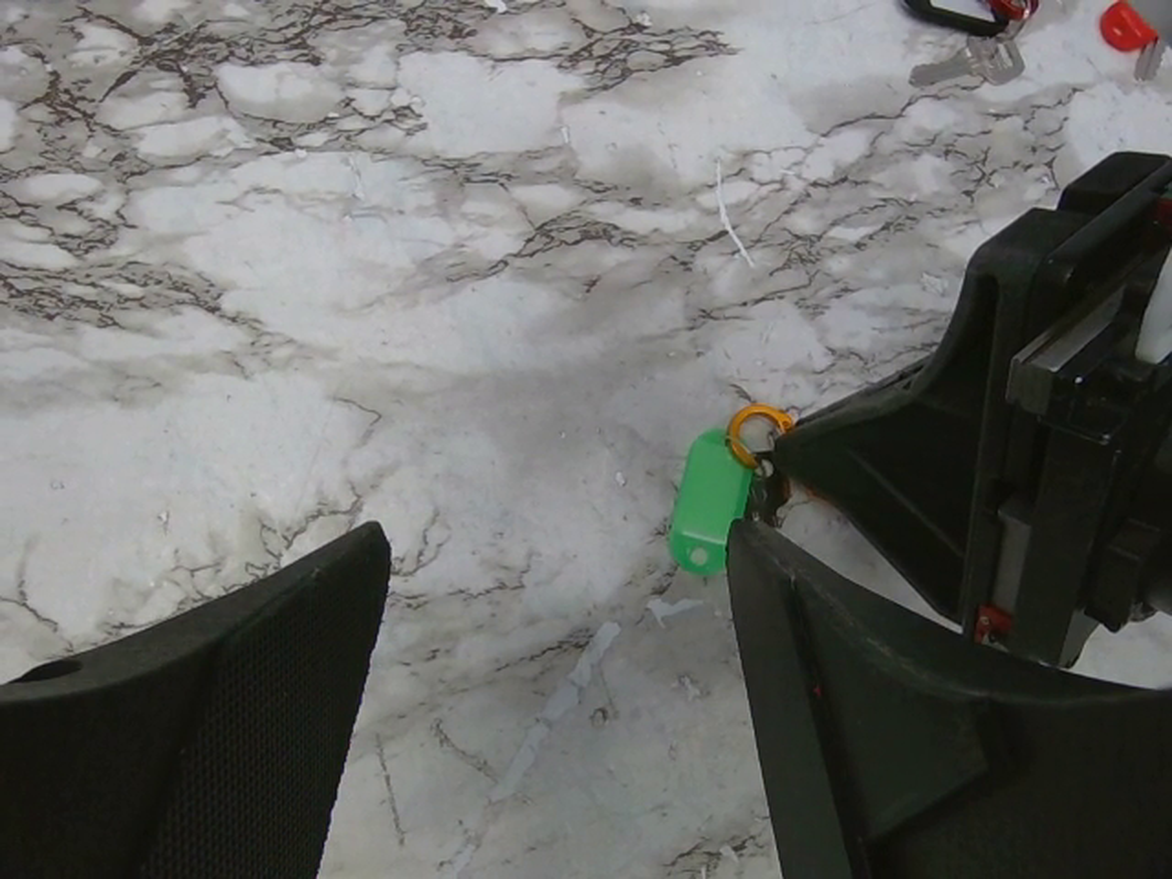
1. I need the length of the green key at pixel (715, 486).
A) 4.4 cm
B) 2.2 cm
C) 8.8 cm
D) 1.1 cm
A)
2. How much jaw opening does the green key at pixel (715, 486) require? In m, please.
0.022 m
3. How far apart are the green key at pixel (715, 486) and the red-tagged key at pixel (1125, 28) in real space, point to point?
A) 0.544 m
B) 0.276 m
B)
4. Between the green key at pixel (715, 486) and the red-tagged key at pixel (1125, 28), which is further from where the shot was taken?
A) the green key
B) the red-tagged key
B)
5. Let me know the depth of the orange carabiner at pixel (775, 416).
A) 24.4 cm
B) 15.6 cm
A)
